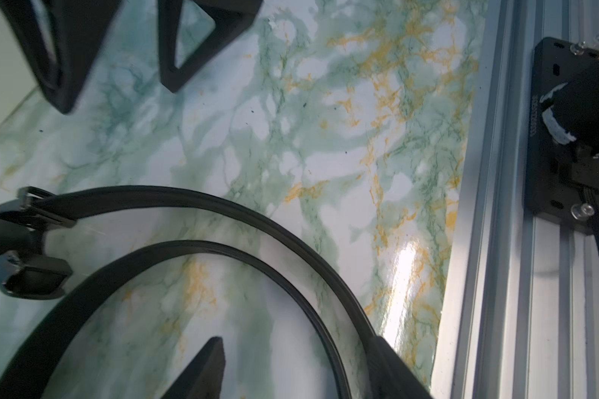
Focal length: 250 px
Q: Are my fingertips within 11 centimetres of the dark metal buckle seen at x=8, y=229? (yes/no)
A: No.
